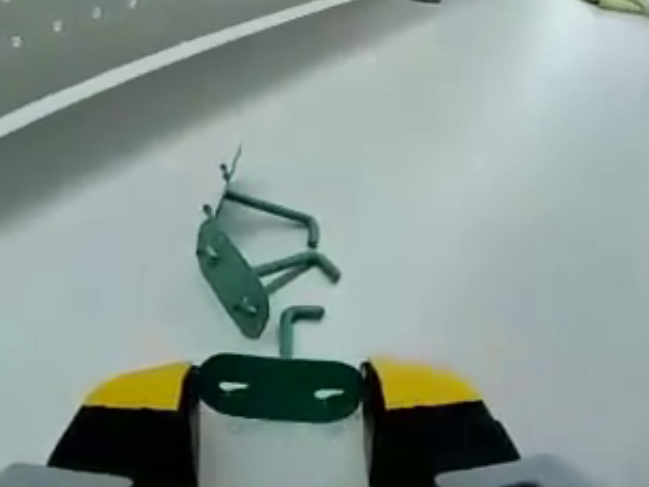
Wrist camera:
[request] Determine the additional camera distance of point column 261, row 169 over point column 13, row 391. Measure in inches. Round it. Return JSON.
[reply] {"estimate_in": 4}
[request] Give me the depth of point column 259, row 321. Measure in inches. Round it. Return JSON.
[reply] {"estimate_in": 6}
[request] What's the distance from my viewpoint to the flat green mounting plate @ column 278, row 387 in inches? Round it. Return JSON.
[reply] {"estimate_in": 5}
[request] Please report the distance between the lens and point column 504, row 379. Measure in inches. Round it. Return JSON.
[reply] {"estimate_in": 6}
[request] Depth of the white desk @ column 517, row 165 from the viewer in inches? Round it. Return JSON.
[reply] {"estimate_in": 9}
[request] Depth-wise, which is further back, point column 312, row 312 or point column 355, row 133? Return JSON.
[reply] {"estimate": "point column 355, row 133"}
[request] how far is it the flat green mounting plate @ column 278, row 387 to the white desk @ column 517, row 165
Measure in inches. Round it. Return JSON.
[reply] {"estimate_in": 7}
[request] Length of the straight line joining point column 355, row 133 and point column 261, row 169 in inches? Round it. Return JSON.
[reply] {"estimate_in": 2}
